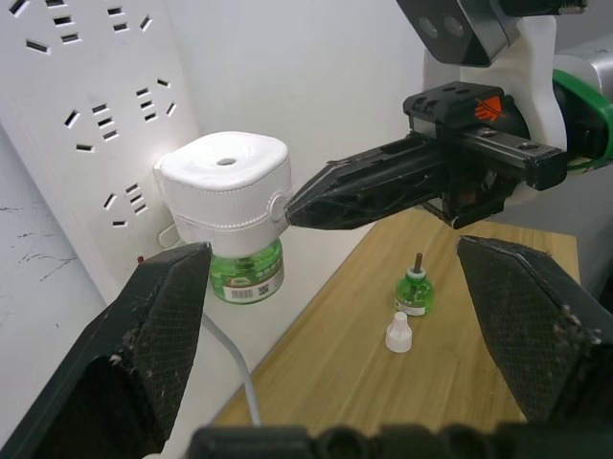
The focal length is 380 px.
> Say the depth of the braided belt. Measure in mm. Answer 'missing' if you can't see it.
missing
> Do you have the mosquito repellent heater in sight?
Yes.
